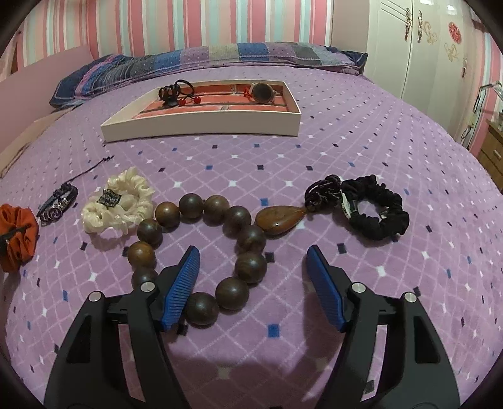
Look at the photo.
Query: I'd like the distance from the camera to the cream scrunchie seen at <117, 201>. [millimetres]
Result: 143 mm
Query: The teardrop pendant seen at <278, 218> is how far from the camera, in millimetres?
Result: 137 mm
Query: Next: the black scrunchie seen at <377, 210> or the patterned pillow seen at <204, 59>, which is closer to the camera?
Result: the black scrunchie
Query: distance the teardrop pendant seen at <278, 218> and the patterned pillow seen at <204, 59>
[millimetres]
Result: 1080 mm
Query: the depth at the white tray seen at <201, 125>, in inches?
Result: 9.9 in
